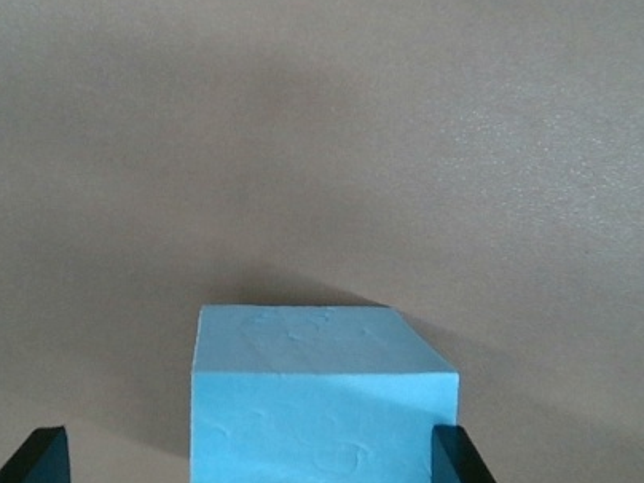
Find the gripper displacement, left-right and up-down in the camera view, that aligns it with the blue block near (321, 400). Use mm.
The offset is 18 mm to the right and 19 mm up.
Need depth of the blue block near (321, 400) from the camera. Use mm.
Approximately 141 mm.
